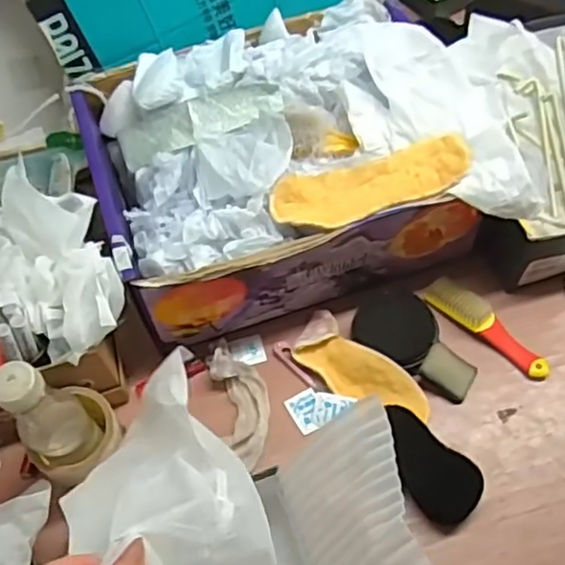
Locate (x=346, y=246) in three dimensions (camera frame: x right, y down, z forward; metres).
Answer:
(0.065, -0.035, 0.692)

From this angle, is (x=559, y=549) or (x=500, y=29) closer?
(x=559, y=549)

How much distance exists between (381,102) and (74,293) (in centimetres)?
37.7

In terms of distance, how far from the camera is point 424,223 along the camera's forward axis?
2.345ft

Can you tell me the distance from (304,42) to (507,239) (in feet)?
1.041

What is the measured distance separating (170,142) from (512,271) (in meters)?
0.409

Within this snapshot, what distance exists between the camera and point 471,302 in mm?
752

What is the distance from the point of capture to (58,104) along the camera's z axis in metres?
0.802

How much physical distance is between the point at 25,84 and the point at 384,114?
1.438 ft

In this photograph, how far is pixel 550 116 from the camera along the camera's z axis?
34.01 inches

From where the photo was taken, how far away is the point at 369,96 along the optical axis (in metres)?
0.742

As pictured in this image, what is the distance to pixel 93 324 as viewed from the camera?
0.622 metres

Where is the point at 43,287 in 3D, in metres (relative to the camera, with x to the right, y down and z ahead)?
(-0.228, 0.006, 0.641)

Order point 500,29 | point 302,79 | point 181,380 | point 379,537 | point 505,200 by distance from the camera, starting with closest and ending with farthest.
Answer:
1. point 379,537
2. point 181,380
3. point 505,200
4. point 302,79
5. point 500,29

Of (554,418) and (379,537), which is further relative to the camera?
(554,418)

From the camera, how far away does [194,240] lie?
2.148ft

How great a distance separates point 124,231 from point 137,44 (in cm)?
24.4

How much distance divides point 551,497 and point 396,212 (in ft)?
1.040

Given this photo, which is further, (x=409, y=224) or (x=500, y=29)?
(x=500, y=29)

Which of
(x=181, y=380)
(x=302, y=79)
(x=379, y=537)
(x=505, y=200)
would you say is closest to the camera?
(x=379, y=537)

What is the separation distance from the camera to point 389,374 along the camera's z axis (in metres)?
0.704

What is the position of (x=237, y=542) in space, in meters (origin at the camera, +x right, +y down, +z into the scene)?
(-0.030, 0.175, 0.436)

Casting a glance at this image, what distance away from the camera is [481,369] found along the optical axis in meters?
0.728
